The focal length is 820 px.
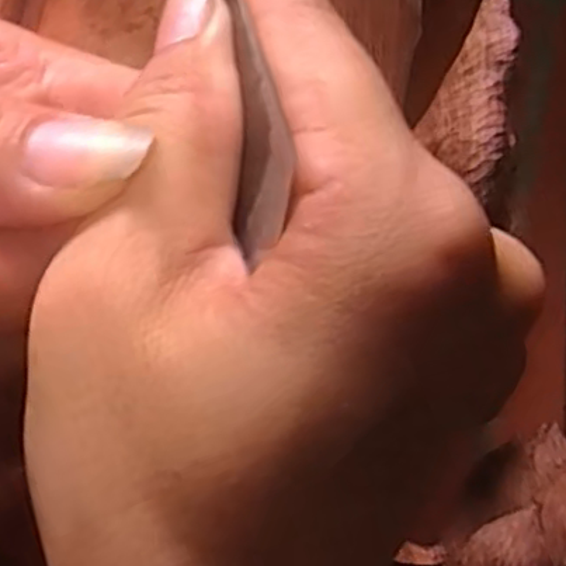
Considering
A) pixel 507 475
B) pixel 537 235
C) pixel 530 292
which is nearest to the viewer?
pixel 530 292

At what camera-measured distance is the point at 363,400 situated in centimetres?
10.0

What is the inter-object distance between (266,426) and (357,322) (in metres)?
0.017

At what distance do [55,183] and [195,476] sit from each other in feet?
0.148

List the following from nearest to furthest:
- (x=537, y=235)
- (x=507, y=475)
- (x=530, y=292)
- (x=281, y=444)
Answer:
(x=281, y=444) < (x=530, y=292) < (x=507, y=475) < (x=537, y=235)

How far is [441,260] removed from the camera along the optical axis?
0.328 feet

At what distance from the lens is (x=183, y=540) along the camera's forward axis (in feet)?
0.329

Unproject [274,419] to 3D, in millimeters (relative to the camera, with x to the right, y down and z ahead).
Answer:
(-1, 16, 97)

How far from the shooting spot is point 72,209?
11.5 centimetres

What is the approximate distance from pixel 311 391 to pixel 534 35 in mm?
420

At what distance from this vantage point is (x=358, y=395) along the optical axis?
0.327ft

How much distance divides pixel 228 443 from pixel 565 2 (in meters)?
0.443

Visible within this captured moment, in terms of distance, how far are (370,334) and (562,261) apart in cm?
35.4

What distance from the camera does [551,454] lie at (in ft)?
0.746

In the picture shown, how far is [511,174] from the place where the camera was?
44.8cm

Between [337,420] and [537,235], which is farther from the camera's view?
[537,235]

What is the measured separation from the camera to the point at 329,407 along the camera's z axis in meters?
0.099

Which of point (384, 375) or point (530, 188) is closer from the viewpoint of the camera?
point (384, 375)

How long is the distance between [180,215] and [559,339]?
13.44 inches

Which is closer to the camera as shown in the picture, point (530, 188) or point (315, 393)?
point (315, 393)

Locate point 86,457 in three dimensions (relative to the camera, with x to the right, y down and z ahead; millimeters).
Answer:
(-26, 23, 105)

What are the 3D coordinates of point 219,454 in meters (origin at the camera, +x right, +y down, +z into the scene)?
(-0.008, 0.021, 0.097)

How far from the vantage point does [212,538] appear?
0.099 meters
